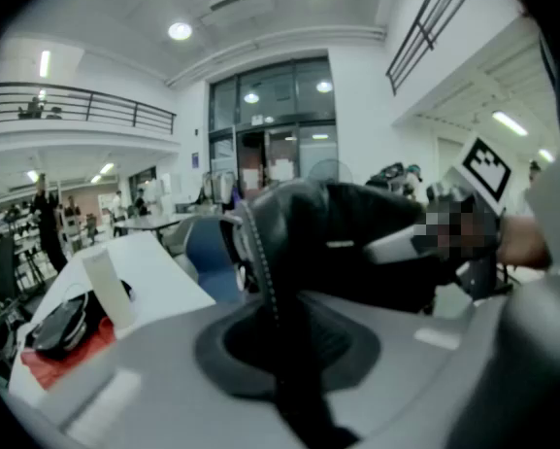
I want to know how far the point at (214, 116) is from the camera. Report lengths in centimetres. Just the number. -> 365.2
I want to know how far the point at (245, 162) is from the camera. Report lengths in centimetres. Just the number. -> 379.4
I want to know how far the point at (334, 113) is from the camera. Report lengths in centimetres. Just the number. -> 281.9
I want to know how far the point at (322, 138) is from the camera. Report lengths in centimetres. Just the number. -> 315.5
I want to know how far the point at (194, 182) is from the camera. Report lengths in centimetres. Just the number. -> 389.2
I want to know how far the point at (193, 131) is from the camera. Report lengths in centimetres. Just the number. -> 353.5
